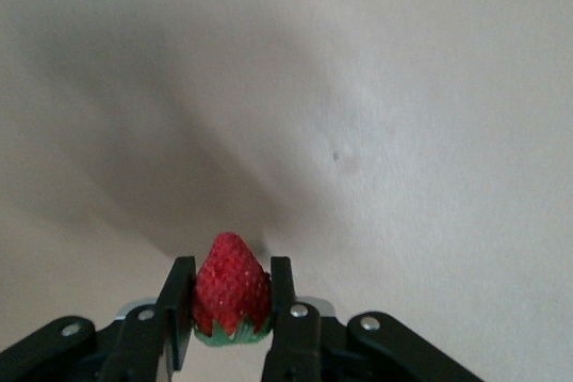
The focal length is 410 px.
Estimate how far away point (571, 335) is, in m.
0.18
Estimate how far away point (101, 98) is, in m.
0.17
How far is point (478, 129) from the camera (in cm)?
16.8
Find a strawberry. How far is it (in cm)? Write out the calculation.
Position in the image: (231, 288)
Endpoints: (226, 232), (235, 342)
Apparent size = sqrt((235 - 226)**2 + (342 - 232)**2) = 110 px
True size ~ 3.9 cm
Distance from the camera = focal length * true size / apparent size = 410 * 3.9 / 110 = 14.5 cm
